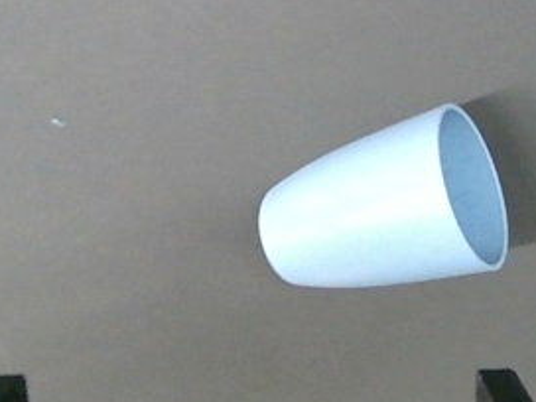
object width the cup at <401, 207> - 6.9 cm.
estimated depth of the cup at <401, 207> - 32.7 cm.
